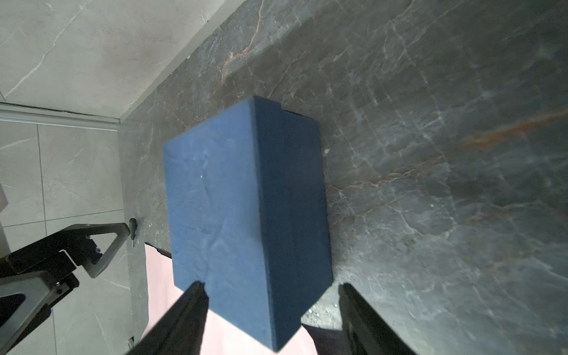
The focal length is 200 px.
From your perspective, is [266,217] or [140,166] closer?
[266,217]

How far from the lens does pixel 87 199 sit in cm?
65.2

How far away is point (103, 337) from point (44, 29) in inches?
33.01

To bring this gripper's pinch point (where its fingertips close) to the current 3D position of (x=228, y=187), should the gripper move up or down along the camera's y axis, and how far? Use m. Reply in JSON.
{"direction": "up", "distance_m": 0.045}

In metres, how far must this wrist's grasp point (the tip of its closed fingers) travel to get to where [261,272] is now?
0.015

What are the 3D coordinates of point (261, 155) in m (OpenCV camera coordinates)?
(-0.006, -0.011, 0.107)

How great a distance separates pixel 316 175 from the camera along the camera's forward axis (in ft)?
0.504

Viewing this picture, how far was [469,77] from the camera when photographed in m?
0.104

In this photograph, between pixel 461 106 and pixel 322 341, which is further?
pixel 322 341

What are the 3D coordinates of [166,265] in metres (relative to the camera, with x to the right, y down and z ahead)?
(-0.219, 0.170, 0.413)

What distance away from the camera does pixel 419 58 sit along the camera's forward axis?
0.383 ft

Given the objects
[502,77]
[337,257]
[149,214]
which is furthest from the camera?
[149,214]

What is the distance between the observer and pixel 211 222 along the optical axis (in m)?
0.140

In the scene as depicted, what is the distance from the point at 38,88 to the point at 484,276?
77.6 cm

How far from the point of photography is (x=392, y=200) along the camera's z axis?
13.0cm

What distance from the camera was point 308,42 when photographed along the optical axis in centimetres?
16.5

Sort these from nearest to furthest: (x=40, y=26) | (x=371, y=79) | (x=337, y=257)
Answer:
1. (x=371, y=79)
2. (x=337, y=257)
3. (x=40, y=26)

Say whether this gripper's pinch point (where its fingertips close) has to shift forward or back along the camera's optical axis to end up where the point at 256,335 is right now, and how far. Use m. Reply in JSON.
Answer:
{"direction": "forward", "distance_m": 0.019}

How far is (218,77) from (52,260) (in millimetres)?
281

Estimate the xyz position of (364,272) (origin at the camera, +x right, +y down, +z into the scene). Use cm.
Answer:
(6.7, 6.5, 14.5)

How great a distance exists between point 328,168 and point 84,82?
1.872 feet

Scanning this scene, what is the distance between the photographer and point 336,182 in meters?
0.156

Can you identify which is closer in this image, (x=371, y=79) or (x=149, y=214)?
(x=371, y=79)

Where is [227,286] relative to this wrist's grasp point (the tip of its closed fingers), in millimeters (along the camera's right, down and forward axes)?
(-28, 16, 36)

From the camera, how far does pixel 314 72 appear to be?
0.534 ft

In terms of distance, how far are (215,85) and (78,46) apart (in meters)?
0.269

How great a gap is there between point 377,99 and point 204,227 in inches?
5.76
